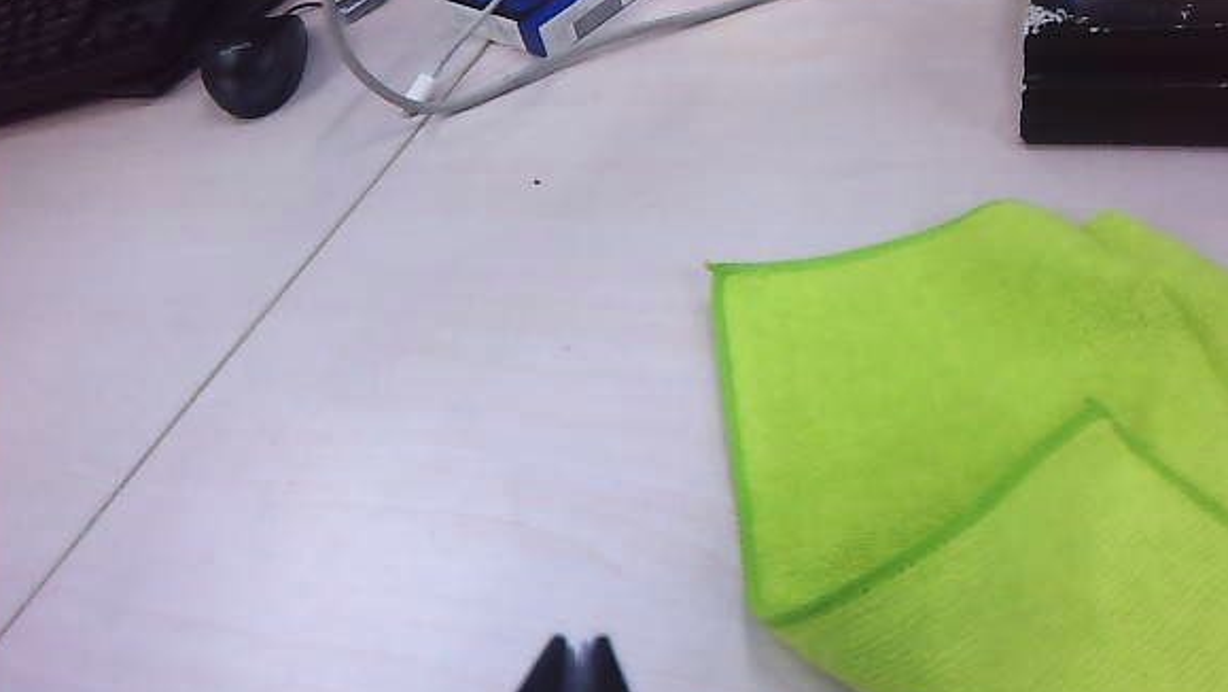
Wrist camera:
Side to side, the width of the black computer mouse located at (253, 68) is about 0.07 meters.
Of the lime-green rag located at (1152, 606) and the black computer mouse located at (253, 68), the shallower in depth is the lime-green rag.
